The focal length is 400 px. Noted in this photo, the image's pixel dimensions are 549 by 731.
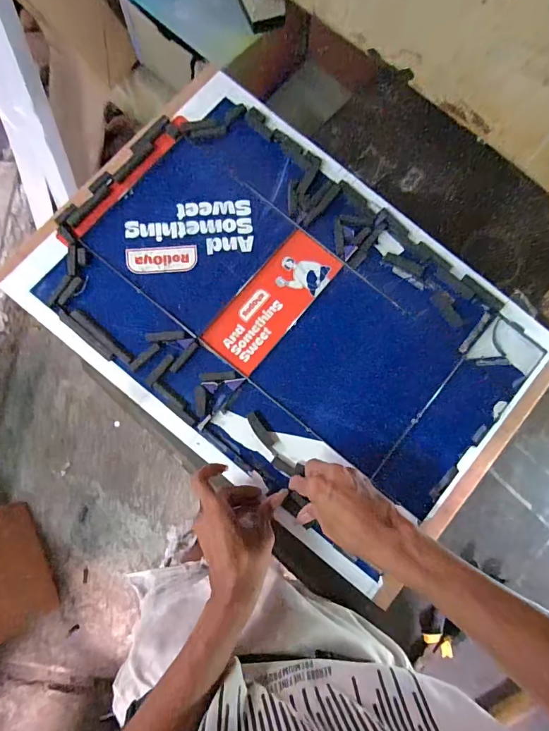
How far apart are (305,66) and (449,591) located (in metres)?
0.714

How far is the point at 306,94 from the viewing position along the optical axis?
0.631 meters

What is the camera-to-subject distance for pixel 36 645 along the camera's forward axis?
1149 millimetres

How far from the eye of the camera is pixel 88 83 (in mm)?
1122

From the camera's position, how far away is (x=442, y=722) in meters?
0.284

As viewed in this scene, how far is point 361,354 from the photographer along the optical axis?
0.522 m

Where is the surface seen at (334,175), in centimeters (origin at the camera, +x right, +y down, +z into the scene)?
(8.5, -25.4, 56.5)

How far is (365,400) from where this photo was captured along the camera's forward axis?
50.4cm

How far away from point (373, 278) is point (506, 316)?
0.607 feet

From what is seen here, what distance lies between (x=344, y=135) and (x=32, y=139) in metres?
0.796

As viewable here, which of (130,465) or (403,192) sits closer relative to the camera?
(403,192)

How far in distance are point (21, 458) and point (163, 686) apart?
3.760 feet

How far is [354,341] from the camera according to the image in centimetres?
52.5

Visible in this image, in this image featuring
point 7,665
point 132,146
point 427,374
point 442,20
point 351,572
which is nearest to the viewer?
point 442,20

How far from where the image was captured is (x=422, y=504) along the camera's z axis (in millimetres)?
466

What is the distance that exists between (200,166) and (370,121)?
0.819 ft

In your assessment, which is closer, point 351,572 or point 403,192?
point 351,572

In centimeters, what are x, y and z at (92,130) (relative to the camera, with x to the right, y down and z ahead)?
(-49.0, -63.7, 120.0)

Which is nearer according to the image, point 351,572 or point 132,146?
point 351,572

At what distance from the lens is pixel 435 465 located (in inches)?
18.86

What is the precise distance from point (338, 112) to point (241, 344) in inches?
14.94

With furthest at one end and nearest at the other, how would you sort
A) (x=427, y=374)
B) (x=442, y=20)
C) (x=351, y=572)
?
(x=427, y=374)
(x=351, y=572)
(x=442, y=20)

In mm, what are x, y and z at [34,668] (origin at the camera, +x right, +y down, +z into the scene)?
(-695, 891, 1139)
